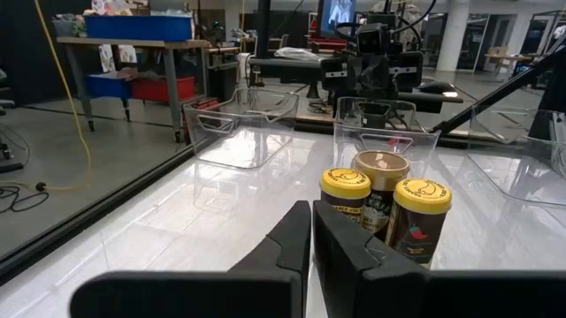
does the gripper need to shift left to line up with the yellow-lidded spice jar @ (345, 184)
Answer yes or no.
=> no
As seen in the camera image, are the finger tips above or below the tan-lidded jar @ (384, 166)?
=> below
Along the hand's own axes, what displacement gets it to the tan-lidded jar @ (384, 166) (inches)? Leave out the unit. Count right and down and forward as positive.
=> 3.7, 2.1, 7.4
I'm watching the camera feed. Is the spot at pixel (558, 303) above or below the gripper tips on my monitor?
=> below
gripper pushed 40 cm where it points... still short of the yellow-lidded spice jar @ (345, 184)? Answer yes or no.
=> no
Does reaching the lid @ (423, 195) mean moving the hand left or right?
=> right
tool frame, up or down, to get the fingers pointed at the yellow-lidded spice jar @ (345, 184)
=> down
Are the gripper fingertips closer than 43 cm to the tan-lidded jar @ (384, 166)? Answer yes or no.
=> yes
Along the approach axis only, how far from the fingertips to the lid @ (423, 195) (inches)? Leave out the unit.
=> 5.1
